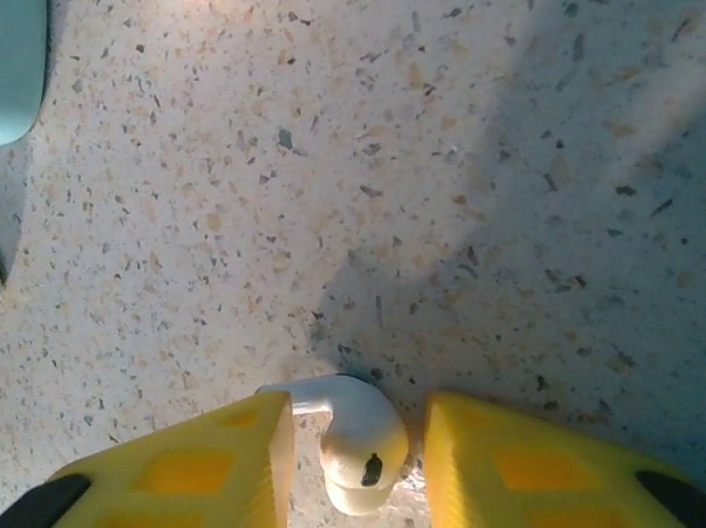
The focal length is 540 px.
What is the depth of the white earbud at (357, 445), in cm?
9.3
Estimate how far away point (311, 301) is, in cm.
10.5
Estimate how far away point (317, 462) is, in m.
0.109
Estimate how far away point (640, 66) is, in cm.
7.1
